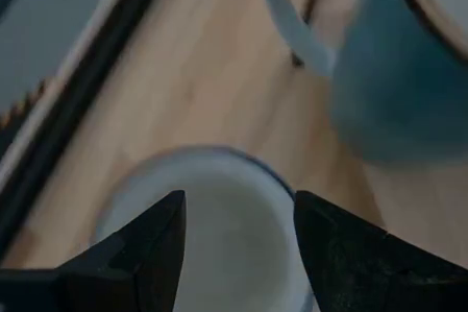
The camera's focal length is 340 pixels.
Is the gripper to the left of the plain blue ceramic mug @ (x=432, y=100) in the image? yes
